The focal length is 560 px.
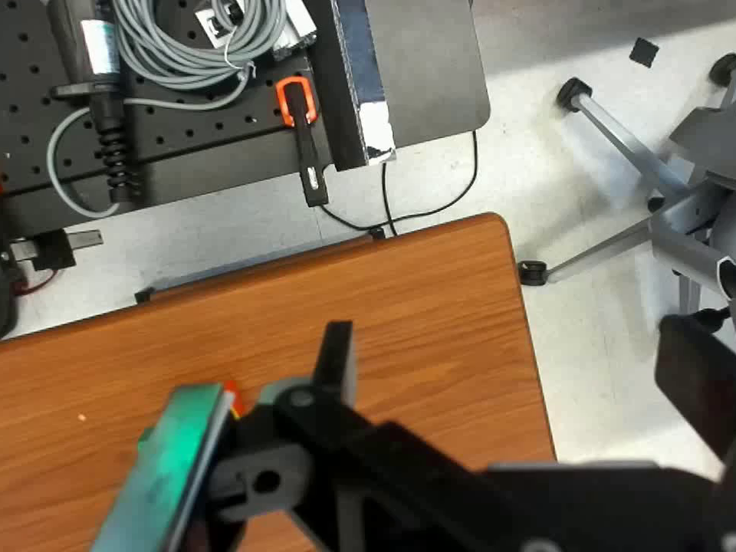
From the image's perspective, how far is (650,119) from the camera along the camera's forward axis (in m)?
1.234

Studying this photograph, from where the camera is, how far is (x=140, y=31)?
1.479 feet

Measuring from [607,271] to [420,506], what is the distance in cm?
135.7

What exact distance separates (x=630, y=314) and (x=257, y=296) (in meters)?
1.118

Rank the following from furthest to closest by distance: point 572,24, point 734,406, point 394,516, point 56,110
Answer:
point 572,24
point 56,110
point 734,406
point 394,516

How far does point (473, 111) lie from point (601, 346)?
101.3 cm

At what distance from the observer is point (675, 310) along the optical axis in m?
1.339

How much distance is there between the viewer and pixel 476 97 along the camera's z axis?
50.7 cm

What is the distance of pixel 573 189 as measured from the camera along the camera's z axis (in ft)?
4.103

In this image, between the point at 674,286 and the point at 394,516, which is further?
the point at 674,286

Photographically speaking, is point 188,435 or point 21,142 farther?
point 21,142

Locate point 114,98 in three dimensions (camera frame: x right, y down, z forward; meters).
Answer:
(-0.196, -0.139, 0.459)

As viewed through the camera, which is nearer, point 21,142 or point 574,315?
point 21,142

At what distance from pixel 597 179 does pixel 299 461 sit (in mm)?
1286

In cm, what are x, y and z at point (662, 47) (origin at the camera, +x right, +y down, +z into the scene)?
(65.6, -51.0, 120.8)

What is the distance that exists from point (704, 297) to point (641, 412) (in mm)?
341

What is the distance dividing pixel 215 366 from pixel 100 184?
17.9cm

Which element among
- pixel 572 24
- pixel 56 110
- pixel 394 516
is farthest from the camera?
pixel 572 24

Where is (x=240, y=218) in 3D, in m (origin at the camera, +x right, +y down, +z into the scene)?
(-0.269, -0.122, 1.225)

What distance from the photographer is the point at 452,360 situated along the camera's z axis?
1.712 ft

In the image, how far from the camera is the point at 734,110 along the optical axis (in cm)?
71.2

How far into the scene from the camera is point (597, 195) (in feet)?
4.122

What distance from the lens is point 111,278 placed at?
4.021 feet
